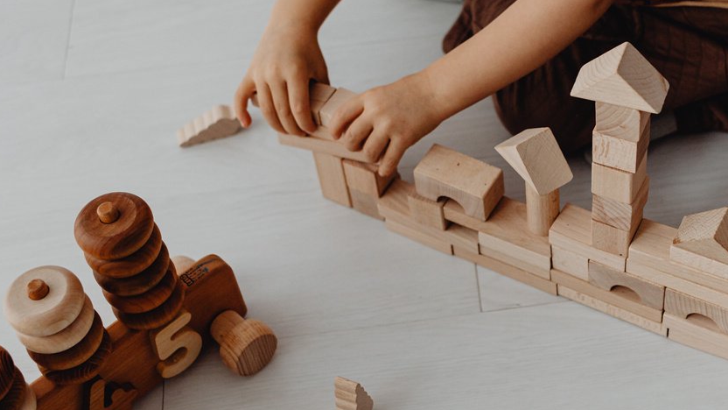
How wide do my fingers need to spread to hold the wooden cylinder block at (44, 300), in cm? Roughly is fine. It measures about 5 centimeters.
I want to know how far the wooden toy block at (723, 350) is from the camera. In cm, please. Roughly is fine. I'd say 101 centimeters.
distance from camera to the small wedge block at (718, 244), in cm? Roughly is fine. I'd say 94 centimeters.
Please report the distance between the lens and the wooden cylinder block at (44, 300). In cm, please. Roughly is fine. Close to 87 centimeters.
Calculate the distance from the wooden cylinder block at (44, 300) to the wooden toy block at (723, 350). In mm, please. 465 millimeters or so.
